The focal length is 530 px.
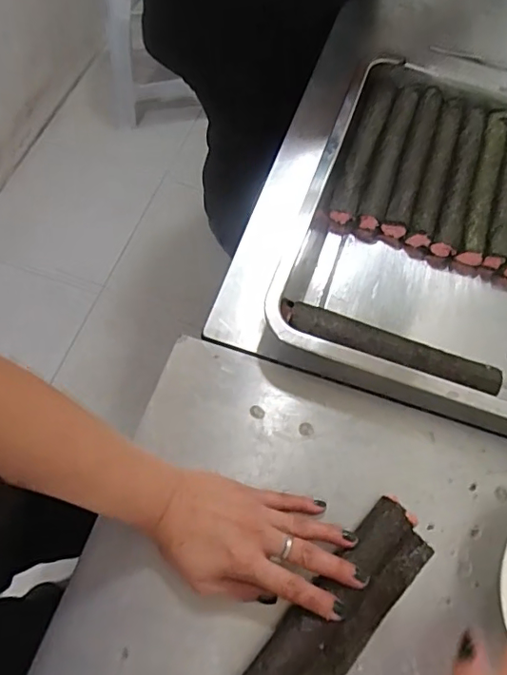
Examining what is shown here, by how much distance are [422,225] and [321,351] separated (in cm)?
18.3

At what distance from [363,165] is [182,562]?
1.335 ft

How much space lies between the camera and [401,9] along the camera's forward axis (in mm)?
639

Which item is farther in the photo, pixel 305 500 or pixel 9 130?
pixel 9 130

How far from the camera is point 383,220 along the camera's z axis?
526mm

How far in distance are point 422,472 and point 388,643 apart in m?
0.13

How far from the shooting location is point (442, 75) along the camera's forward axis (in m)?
0.58

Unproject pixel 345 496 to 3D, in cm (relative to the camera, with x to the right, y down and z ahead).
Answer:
(7.9, 13.1, 45.6)

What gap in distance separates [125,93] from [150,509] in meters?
1.36

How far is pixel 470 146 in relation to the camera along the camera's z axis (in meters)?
0.55

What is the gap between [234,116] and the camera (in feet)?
2.88

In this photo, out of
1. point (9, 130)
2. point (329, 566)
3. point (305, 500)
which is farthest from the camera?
point (9, 130)

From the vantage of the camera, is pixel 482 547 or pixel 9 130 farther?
pixel 9 130

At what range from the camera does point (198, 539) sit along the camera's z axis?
1.337 feet

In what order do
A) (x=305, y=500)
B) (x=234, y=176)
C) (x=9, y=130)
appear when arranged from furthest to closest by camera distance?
(x=9, y=130)
(x=234, y=176)
(x=305, y=500)

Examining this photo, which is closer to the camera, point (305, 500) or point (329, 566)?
point (329, 566)

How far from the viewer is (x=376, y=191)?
0.52 metres

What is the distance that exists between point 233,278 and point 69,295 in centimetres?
95.1

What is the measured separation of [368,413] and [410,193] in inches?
9.14

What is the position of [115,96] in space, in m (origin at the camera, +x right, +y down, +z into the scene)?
(-0.384, -0.680, 1.466)

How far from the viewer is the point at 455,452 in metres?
0.47

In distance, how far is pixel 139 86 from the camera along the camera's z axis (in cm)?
143.7

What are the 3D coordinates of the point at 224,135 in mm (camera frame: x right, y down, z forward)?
(-51, -366, 930)
